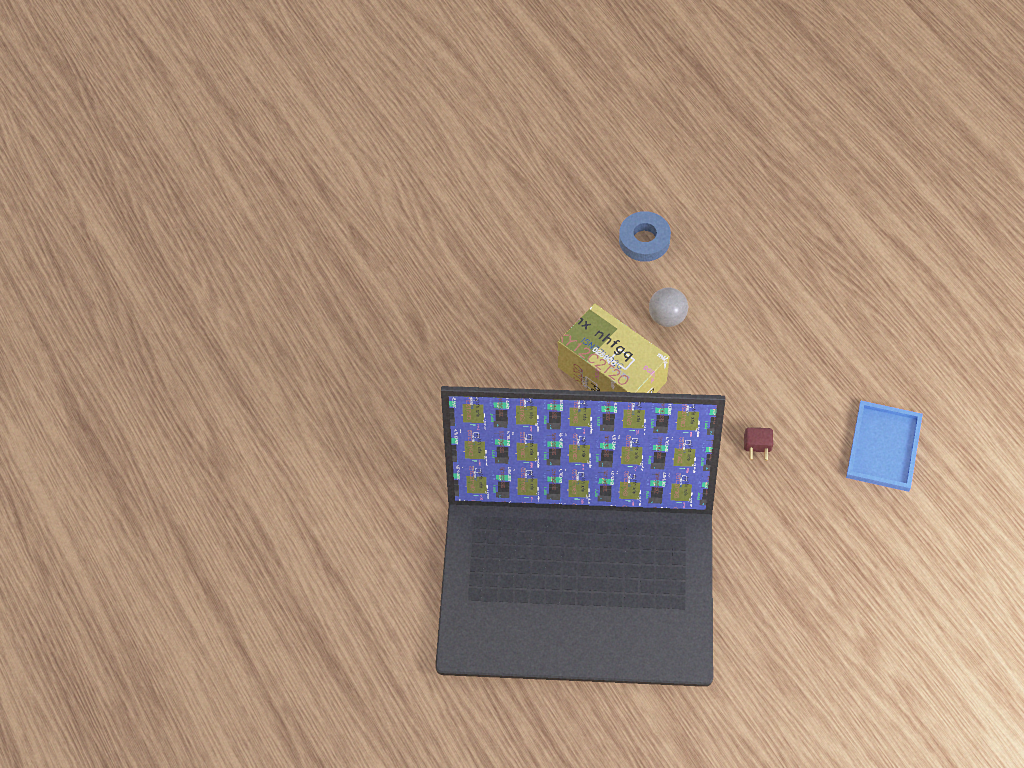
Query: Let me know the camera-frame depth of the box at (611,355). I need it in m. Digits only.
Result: 1.95
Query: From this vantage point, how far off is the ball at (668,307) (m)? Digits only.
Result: 2.01
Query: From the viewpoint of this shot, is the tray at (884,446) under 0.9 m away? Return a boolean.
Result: False
